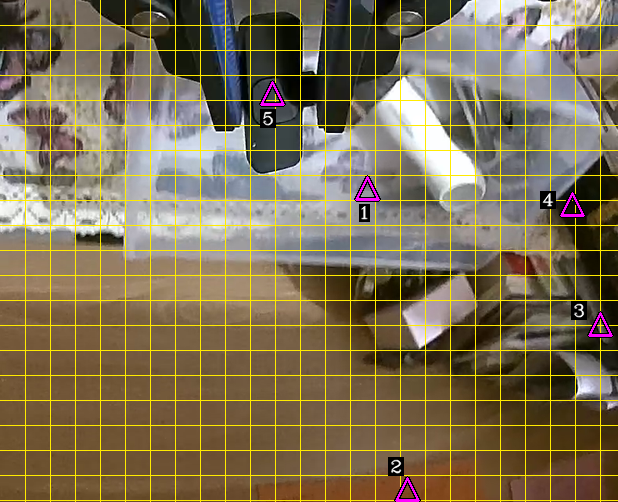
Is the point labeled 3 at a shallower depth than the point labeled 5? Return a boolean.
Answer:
False
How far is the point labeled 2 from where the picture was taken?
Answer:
37.2 centimeters.
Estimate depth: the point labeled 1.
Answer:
37.2 centimeters.
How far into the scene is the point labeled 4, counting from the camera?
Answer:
39.3 centimeters.
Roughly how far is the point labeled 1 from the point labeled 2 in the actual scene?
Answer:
25.5 centimeters.
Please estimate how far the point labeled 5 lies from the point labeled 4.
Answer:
37.3 centimeters.
